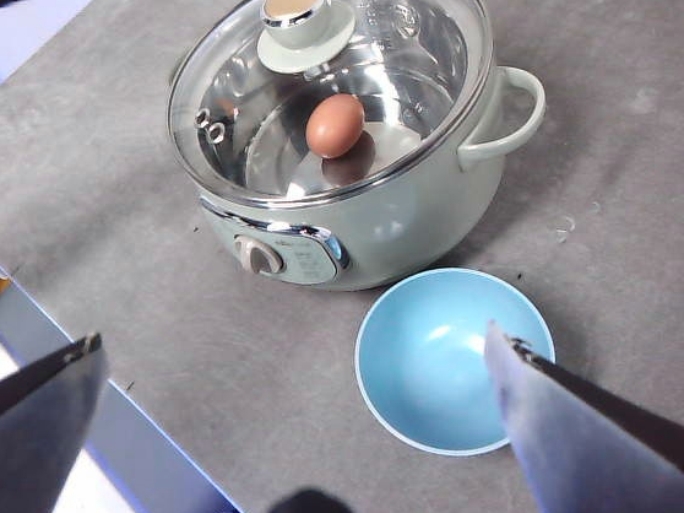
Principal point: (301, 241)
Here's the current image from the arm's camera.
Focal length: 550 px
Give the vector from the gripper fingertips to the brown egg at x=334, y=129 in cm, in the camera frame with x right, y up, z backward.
[2.5, 11.4, -29.9]

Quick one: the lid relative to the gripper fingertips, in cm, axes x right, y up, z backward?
[7.8, 18.1, -29.5]

